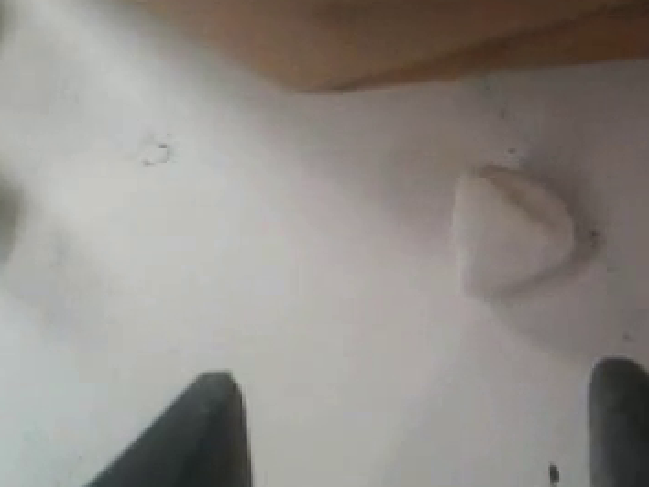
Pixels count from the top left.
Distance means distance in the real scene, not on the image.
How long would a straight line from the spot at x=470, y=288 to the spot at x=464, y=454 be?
1.1 in
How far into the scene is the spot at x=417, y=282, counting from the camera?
6.5 in
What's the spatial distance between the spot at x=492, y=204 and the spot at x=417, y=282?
0.8 in
